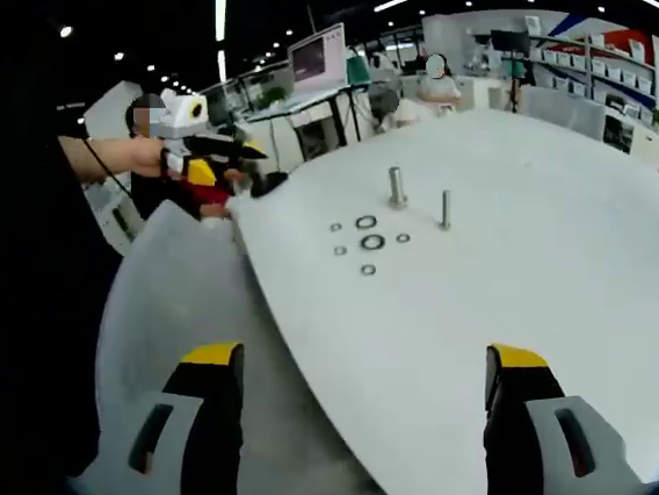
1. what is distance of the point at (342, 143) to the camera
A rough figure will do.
102 centimeters
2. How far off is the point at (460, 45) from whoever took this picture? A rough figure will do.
261 centimeters
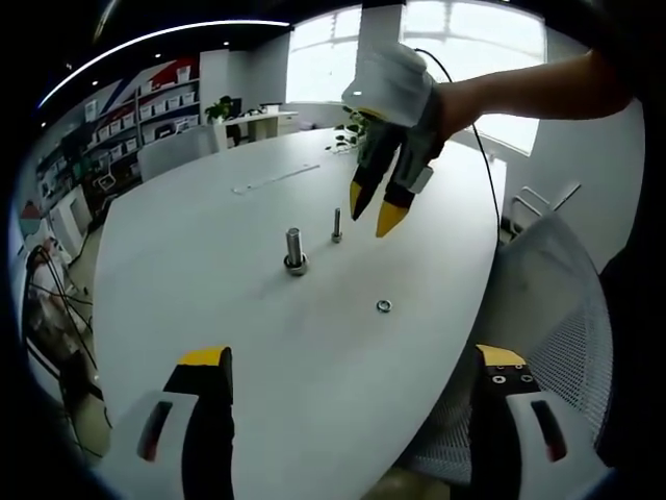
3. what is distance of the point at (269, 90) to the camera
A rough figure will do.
339 centimeters
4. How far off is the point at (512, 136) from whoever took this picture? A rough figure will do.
159 centimeters
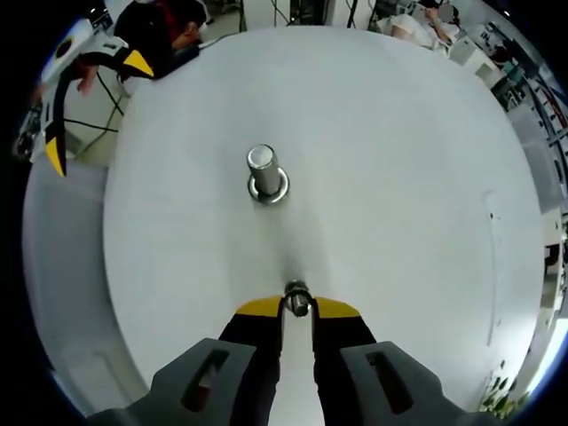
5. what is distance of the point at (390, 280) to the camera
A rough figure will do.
16 centimeters
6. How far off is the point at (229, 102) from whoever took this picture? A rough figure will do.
20 centimeters
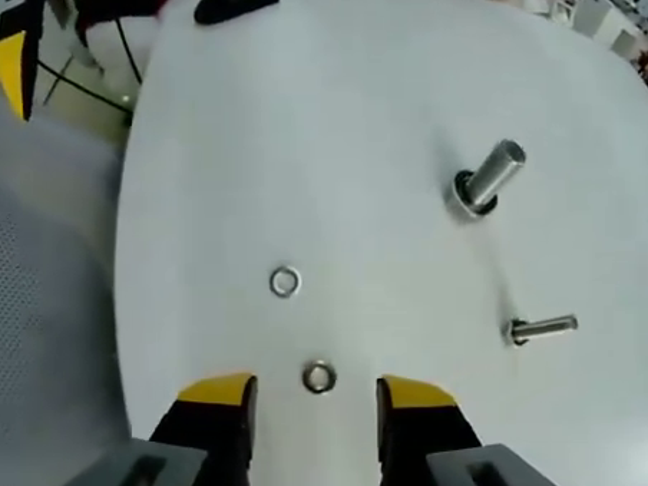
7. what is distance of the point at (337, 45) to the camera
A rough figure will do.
25 centimeters
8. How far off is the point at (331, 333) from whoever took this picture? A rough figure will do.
17 centimeters
